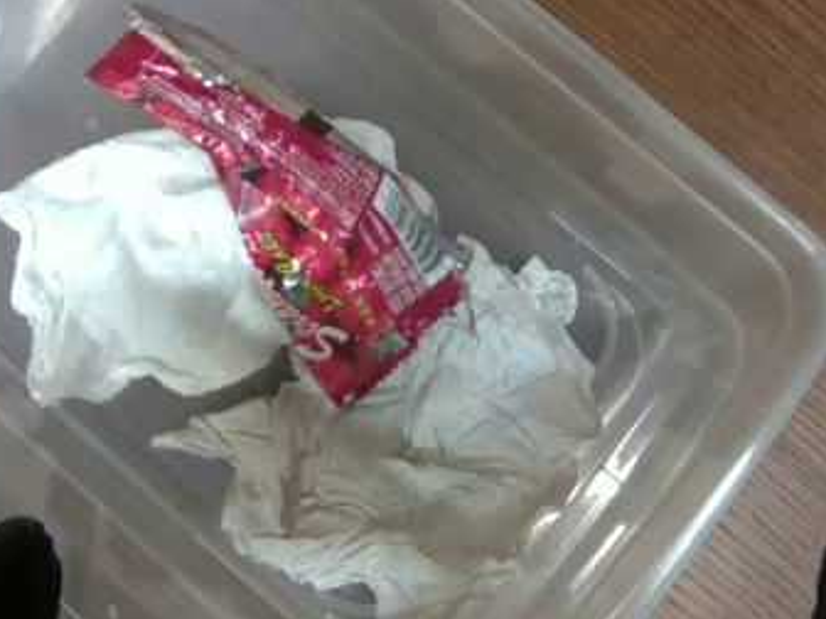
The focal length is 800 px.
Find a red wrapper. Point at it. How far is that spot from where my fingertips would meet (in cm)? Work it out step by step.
Where the fingertips would meet: pixel (432, 565), depth ~ 9.5 cm
Red wrapper: pixel (357, 264), depth ~ 24.8 cm
Ahead = object depth - fingertip depth = 24.8 - 9.5 = 15.3 cm
Right of the fingertips ~ -2.5 cm
Down from the fingertips ~ -4.0 cm
Total distance = sqrt(ahead**2 + right**2 + down**2) = sqrt(15.3**2 + (-2.5)**2 + (-4.0)**2) = 16.0 cm
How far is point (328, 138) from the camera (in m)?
0.242
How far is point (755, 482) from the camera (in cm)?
28.1
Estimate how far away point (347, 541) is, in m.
0.255
